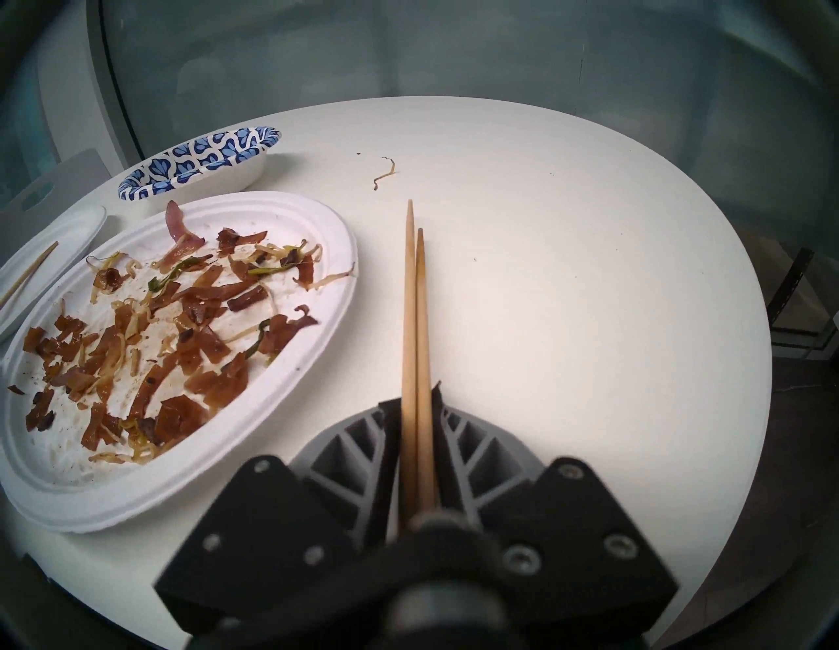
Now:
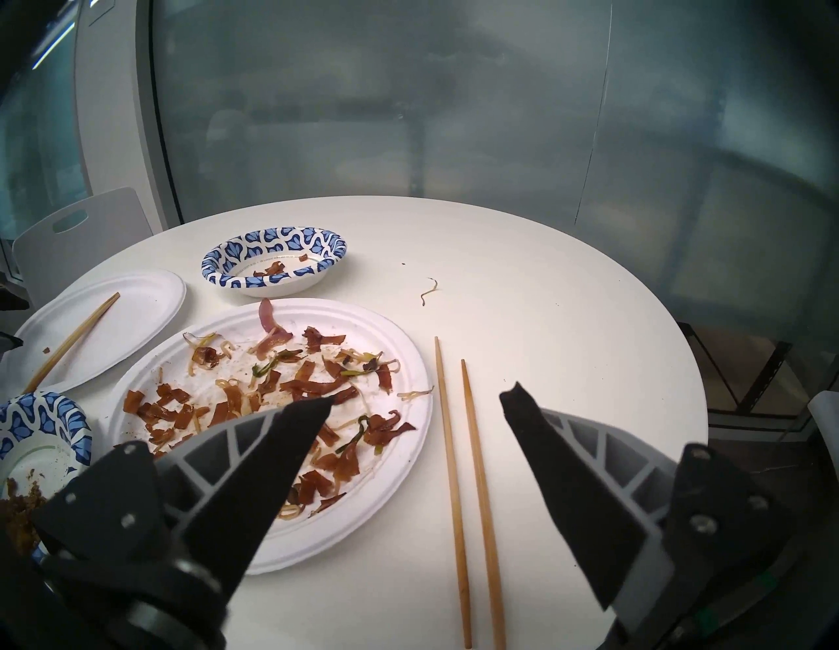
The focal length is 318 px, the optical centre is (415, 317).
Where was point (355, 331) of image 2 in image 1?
[278, 223]
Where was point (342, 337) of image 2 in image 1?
[263, 234]
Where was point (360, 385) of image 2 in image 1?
[273, 284]
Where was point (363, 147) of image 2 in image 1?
[322, 51]
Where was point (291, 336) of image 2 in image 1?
[203, 242]
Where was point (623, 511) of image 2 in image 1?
on the gripper
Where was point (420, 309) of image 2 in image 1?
[373, 194]
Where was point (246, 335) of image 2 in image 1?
[156, 250]
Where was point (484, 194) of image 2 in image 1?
[467, 86]
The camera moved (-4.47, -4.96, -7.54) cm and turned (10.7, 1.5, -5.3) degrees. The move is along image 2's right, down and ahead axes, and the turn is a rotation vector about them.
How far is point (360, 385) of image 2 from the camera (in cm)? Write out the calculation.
In image 1: (273, 284)
Lens distortion: small
Corrected for the turn = (273, 284) rotated by (-10.7, -1.5, 5.3) degrees = (265, 330)
Parallax in x = 265 − 360 = -95 px
Pixels from centre = 265 − 415 = -150 px
Depth = (focal length × move right − pixels from centre × move ahead) / parallax = (318 × (-4.47) − (-150) × (-7.54)) / (-95) = (-1421.46 − 1131) / (-95) = -2552.46 / (-95) = 26.9 cm
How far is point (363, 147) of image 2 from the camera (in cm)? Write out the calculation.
In image 1: (322, 51)
Lens distortion: too large to triangulate
Estimated depth ≈ 85.6 cm
